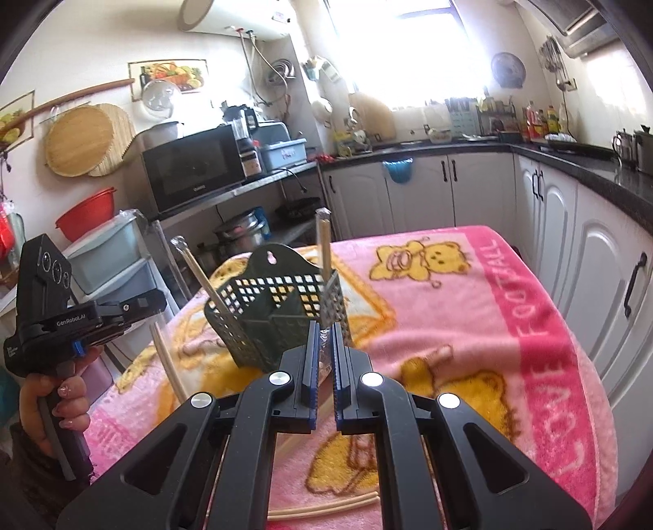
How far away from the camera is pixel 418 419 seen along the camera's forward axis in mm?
64

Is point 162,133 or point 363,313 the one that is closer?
point 363,313

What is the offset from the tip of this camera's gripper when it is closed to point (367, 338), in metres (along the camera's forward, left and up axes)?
(0.212, -0.061, -0.063)

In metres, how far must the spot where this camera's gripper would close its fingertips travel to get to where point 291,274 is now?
0.20

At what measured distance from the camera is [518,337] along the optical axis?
0.24 meters

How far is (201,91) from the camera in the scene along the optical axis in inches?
44.96

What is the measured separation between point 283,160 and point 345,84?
3.406 feet

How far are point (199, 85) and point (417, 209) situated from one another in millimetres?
1608

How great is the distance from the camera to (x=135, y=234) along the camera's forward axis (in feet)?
2.33

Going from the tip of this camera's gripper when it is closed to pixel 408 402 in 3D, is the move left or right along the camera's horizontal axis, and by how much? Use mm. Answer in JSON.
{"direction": "right", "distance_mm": 25}

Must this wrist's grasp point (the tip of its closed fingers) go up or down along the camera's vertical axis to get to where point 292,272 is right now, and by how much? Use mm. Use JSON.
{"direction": "up", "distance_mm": 32}

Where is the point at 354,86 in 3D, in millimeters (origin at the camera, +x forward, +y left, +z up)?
(1736, -265, 1567)

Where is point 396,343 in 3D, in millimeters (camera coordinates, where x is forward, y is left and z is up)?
(314, -96, -99)

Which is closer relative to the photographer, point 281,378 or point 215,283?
point 281,378

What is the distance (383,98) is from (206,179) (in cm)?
160.7

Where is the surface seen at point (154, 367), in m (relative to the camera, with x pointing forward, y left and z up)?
(0.383, 0.334, -0.196)

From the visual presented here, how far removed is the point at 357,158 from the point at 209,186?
0.97 metres

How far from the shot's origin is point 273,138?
1.52 metres

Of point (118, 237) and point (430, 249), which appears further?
point (118, 237)

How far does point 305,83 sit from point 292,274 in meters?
1.92

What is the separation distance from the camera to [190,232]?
3.988 feet

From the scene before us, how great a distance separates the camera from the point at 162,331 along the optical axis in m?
0.19

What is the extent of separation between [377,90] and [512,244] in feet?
5.19

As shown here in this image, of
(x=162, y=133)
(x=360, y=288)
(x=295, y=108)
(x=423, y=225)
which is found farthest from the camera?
(x=295, y=108)

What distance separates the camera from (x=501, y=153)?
3.351 feet

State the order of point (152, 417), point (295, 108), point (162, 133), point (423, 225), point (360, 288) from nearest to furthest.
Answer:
1. point (152, 417)
2. point (360, 288)
3. point (162, 133)
4. point (423, 225)
5. point (295, 108)

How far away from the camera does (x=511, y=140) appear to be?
1101 millimetres
